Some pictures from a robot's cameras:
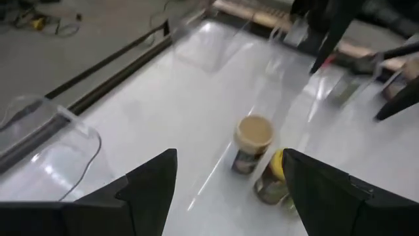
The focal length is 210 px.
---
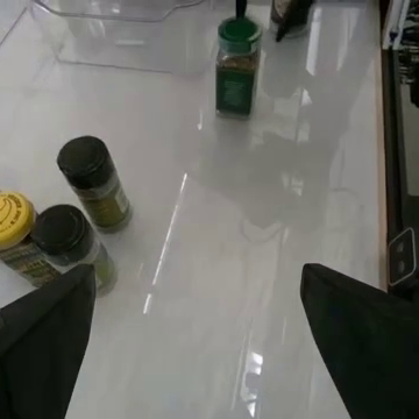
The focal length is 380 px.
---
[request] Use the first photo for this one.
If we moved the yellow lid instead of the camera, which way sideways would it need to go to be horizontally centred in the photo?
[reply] left
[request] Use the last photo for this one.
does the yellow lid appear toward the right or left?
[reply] left
